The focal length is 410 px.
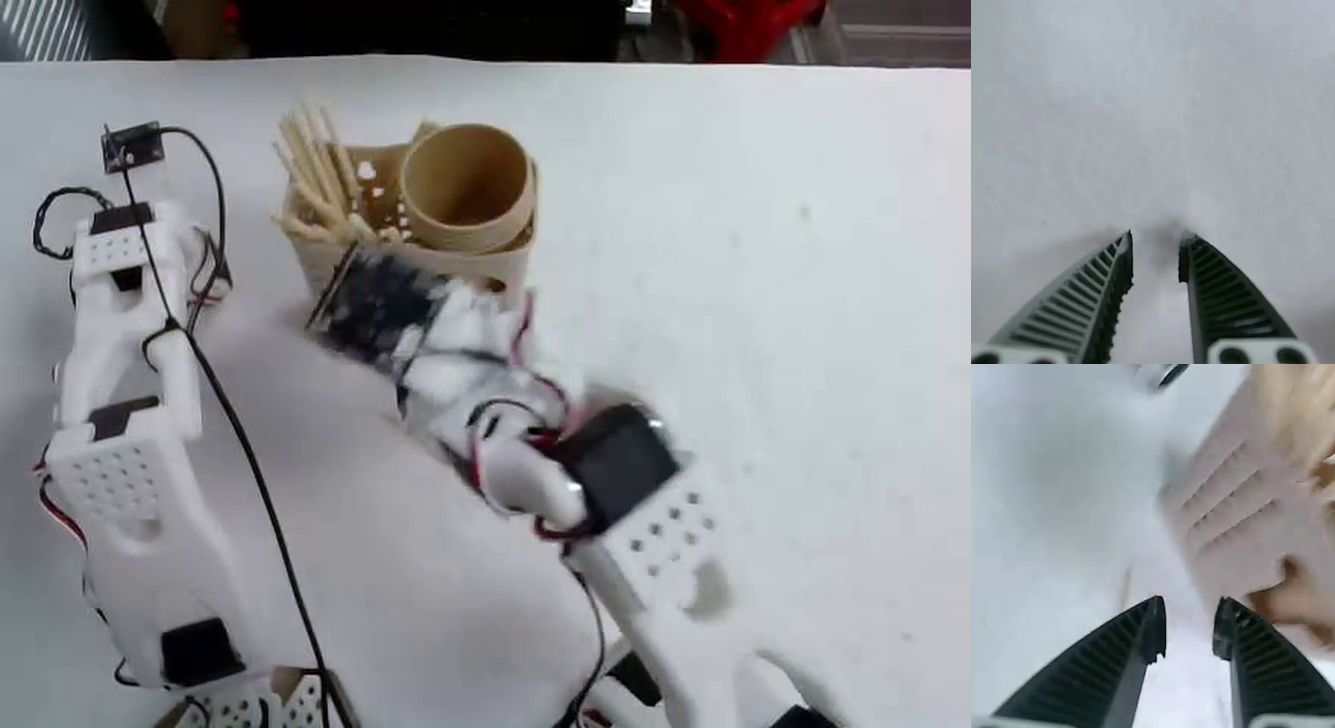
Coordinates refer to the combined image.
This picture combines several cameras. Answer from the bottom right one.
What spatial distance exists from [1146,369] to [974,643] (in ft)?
0.83

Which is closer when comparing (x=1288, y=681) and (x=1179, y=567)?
(x=1288, y=681)

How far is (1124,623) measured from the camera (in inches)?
4.78

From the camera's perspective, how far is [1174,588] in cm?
30.8

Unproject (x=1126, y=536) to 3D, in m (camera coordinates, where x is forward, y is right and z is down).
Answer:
(0.309, -0.020, -0.007)

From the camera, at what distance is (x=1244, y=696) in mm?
89

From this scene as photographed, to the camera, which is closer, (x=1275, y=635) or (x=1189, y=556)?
(x=1275, y=635)

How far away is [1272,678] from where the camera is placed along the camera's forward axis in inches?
3.73

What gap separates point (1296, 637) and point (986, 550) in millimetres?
202

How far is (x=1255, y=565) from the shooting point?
0.23 meters

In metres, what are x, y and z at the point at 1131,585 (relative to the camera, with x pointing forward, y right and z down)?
(0.301, -0.015, 0.029)

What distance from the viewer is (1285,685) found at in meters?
0.09

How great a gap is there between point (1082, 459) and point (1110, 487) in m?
0.03

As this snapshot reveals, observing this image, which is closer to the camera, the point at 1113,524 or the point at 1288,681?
the point at 1288,681

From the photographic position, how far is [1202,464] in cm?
25.0

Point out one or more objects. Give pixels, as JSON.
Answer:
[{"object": "slotted basket wall", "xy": [1241, 518]}]

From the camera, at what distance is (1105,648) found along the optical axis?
109 millimetres

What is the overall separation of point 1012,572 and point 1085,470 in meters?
0.09
